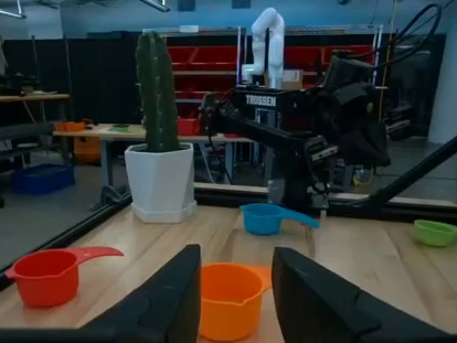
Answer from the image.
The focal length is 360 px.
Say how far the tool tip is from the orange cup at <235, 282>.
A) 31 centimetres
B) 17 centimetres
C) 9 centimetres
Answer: A
